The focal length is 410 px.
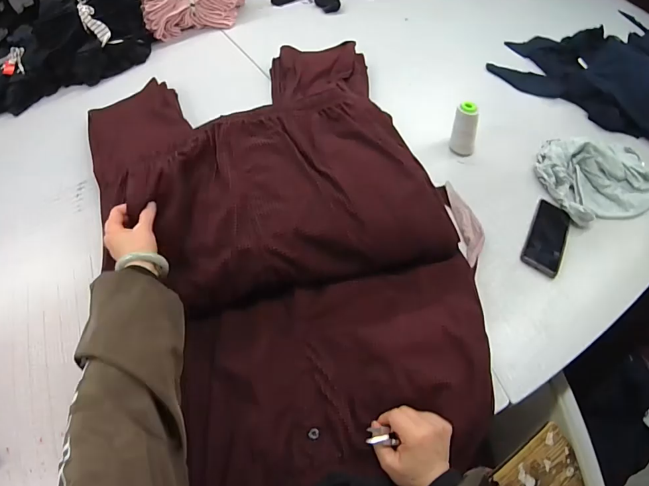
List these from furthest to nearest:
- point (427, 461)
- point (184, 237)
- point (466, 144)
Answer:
point (466, 144)
point (184, 237)
point (427, 461)

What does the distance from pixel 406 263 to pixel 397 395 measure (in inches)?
7.42

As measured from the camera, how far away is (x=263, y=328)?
54.3cm

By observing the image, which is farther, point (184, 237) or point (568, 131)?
point (568, 131)

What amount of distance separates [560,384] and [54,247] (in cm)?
106.8

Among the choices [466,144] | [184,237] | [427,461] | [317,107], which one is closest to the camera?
[427,461]

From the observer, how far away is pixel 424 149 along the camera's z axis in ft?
2.713

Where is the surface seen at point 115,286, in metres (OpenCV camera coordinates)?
(-0.230, 0.049, 0.410)

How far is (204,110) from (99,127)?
0.273m

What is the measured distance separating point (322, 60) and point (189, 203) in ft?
1.998

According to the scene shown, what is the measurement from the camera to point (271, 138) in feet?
1.988

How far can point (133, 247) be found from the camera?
48.7 centimetres

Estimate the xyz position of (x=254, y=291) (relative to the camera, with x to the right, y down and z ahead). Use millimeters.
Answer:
(-95, 66, 547)

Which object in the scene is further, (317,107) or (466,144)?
(466,144)

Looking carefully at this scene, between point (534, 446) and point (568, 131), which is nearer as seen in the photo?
point (534, 446)

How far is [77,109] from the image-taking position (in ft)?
3.543

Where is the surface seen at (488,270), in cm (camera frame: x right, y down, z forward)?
(27.9, 4.4, 64.6)

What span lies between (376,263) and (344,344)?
123mm

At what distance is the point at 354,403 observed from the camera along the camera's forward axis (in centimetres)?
48.1

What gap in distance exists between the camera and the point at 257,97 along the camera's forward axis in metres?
0.958

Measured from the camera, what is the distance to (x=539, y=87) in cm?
97.9

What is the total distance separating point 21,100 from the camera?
113.7cm

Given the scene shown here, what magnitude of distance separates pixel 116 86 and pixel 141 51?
19.0 centimetres
